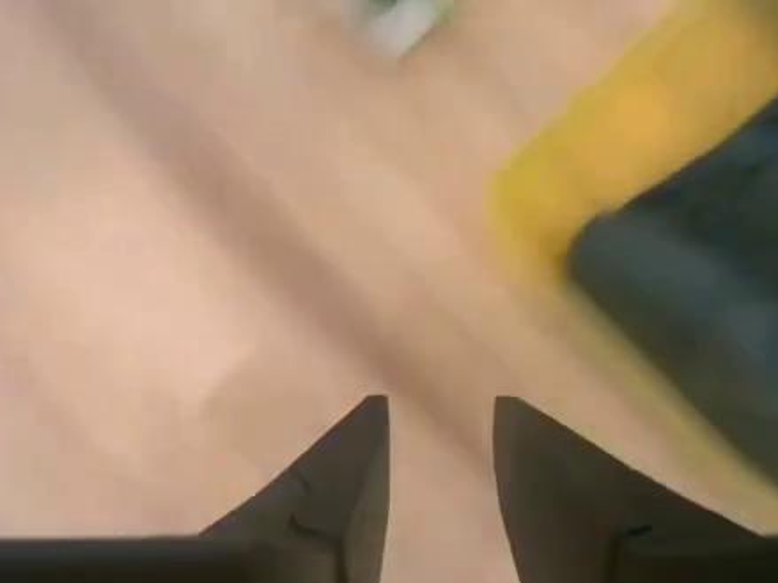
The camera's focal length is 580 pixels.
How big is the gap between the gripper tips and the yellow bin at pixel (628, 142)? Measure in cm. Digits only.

22.3

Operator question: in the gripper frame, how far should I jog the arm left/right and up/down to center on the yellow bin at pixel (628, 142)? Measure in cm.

10.3 right, 4.0 up

